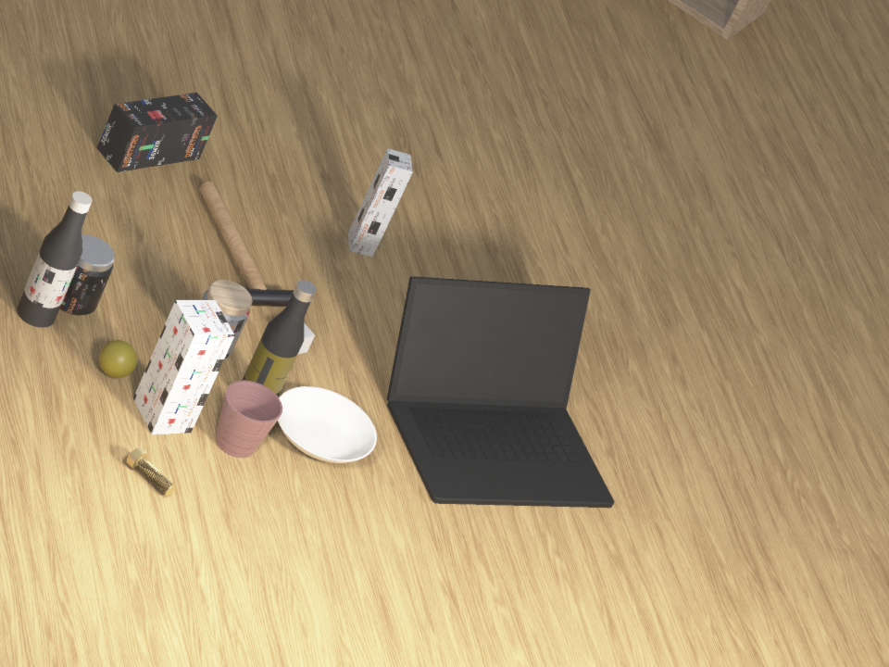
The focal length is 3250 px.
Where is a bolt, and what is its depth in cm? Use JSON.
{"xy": [150, 471], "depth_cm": 470.1}
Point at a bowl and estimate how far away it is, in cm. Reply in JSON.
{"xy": [326, 425], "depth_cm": 496.2}
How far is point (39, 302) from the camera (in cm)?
485.8
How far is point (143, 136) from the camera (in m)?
5.237
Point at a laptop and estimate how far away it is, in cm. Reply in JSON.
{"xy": [493, 393], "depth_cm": 514.1}
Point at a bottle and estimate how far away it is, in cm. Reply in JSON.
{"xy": [55, 266], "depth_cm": 481.6}
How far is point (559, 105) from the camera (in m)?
5.939
